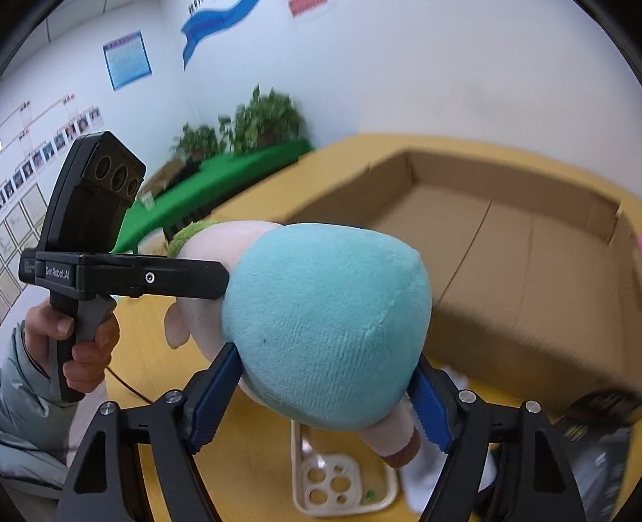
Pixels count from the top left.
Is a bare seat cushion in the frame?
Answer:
no
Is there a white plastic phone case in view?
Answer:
yes
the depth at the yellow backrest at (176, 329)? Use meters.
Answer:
yellow backrest not visible
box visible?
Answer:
yes
